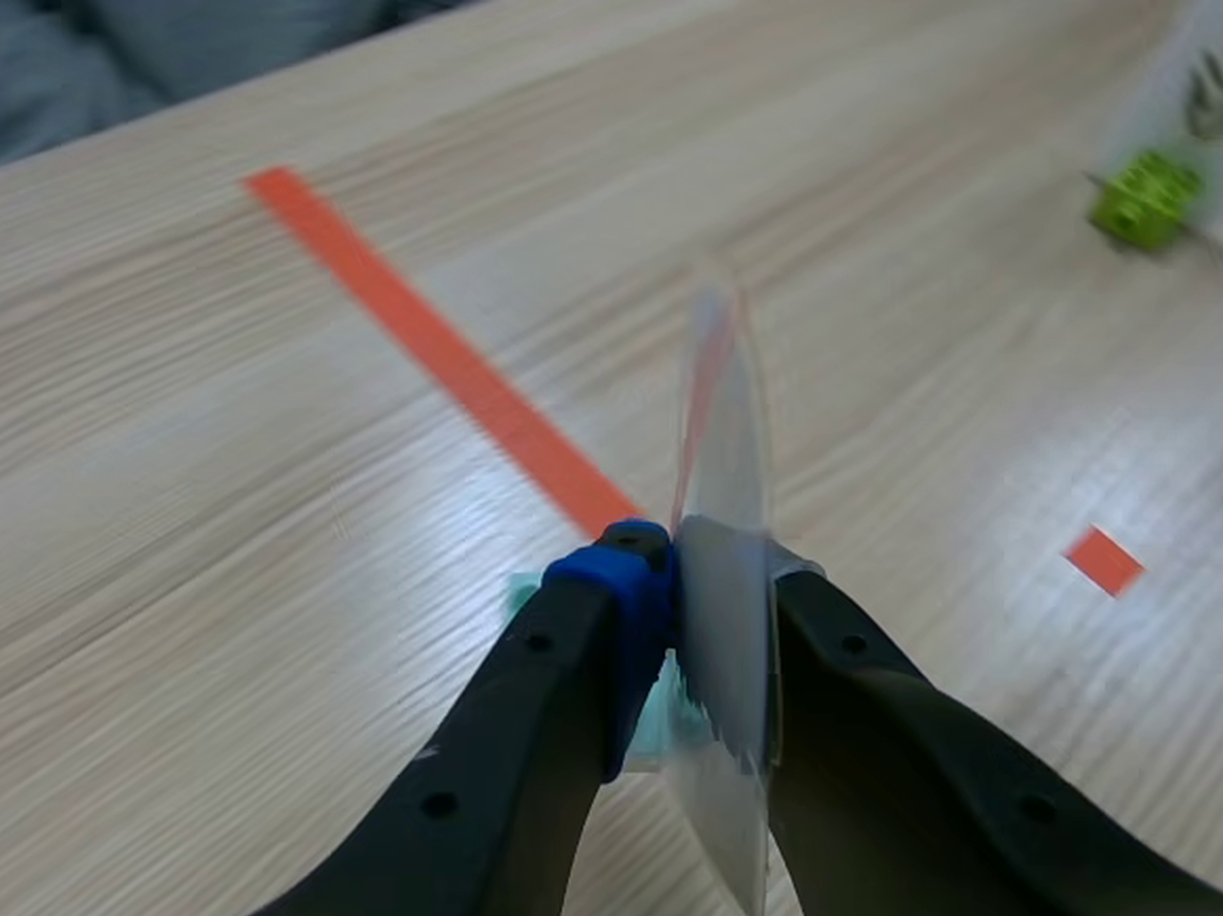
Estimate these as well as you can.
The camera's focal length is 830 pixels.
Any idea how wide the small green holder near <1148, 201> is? The true width of the small green holder near <1148, 201> is 3.4 centimetres.
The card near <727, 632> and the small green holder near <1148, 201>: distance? The actual distance between the card near <727, 632> and the small green holder near <1148, 201> is close to 34.0 centimetres.
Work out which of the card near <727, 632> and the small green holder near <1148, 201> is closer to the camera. Between the card near <727, 632> and the small green holder near <1148, 201>, the one closer to the camera is the card.
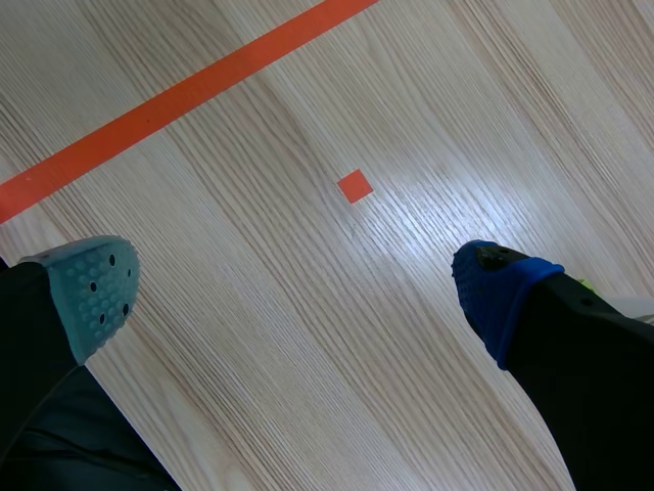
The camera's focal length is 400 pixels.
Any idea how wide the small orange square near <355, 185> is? The true width of the small orange square near <355, 185> is 2.1 centimetres.
